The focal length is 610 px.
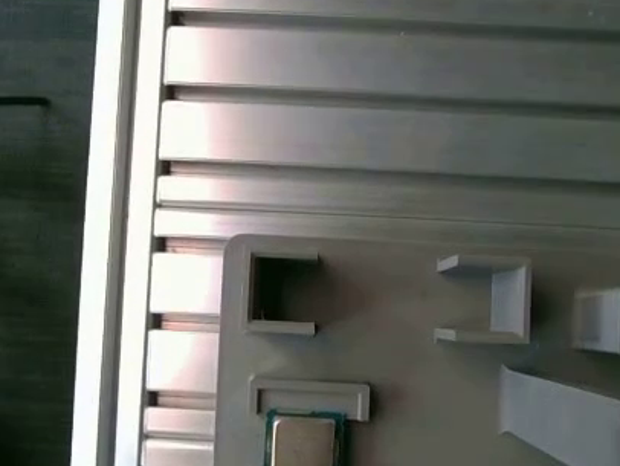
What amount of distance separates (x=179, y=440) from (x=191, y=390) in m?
0.027

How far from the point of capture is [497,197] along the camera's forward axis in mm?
318

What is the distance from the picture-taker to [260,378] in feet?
0.976

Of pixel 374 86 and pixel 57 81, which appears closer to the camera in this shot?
pixel 374 86

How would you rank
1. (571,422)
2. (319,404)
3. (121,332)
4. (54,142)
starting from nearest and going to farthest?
(571,422)
(319,404)
(121,332)
(54,142)

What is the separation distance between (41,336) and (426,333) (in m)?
1.044

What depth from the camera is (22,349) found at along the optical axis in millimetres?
1151

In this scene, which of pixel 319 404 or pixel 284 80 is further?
pixel 284 80

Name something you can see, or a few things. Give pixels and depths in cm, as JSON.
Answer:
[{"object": "cpu", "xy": [304, 449], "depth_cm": 28.0}, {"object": "grey tray", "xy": [446, 437], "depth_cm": 29.5}]

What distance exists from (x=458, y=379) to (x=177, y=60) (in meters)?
0.219

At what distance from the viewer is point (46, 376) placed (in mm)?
1142

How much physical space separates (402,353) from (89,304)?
0.163 m

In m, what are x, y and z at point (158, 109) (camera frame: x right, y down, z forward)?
(-0.080, -0.064, 0.322)

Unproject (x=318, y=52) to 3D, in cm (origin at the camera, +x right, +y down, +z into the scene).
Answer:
(0.4, -9.4, 32.6)

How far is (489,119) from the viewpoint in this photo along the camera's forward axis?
12.67 inches

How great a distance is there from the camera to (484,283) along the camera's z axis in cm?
30.5

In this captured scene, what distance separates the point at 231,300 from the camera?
30.5cm

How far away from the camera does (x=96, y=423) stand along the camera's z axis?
0.300 metres
